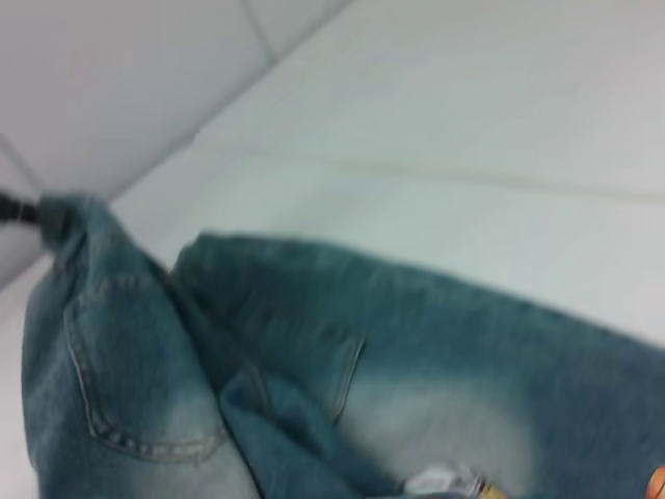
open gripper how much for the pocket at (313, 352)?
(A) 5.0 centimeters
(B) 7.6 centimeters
A
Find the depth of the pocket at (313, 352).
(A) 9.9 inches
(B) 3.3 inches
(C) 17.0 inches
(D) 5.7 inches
C
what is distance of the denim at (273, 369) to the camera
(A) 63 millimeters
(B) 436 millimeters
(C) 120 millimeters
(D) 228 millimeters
B
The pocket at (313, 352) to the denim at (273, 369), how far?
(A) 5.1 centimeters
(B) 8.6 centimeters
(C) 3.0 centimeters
C
